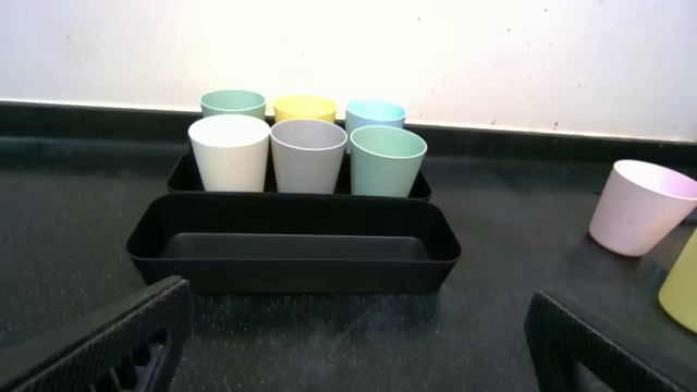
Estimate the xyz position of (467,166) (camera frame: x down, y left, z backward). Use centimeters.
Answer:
(-4.5, -18.6, -51.7)

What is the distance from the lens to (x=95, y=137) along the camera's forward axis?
46.1 cm

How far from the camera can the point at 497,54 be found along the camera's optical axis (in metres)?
0.463

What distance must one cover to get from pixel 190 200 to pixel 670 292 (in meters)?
0.430

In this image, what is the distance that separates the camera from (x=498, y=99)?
0.495m

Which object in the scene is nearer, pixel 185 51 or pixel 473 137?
pixel 185 51

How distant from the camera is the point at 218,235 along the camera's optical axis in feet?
1.092

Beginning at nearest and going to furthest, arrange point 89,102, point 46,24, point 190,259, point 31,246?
point 190,259 → point 31,246 → point 46,24 → point 89,102

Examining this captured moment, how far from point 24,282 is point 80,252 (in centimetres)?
4.2

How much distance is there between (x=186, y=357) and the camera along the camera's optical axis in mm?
236

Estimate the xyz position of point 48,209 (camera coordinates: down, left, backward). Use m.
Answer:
(0.013, 0.291, -0.348)

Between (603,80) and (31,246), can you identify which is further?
(603,80)

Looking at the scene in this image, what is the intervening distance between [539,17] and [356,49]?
0.775ft

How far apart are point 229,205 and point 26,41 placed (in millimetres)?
335

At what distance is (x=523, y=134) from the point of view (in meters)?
0.510

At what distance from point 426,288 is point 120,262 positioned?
261mm

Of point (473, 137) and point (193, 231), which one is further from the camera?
point (473, 137)

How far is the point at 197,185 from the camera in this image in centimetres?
38.5

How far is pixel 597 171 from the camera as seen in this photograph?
544 mm

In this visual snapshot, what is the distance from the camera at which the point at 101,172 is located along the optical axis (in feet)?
1.344

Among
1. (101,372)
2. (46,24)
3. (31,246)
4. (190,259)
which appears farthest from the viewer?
(46,24)

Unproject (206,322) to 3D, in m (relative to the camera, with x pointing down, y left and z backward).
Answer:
(0.093, 0.099, -0.259)

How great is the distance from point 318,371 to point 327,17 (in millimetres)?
381
